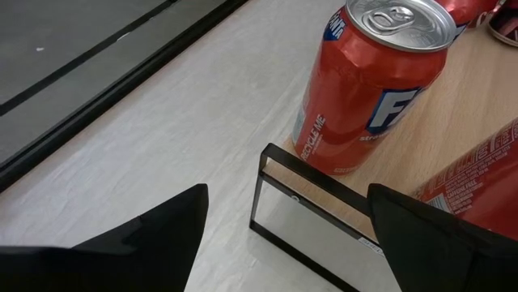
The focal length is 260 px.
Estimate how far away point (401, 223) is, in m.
0.081
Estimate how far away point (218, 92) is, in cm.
45.3
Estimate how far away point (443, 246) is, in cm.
6.5
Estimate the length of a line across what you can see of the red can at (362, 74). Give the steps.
Physical span: about 5.9 cm
Opposite edges: (323, 40), (405, 111)
Span in pixels = sqrt((405 - 323)^2 + (111 - 40)^2) = 108 px
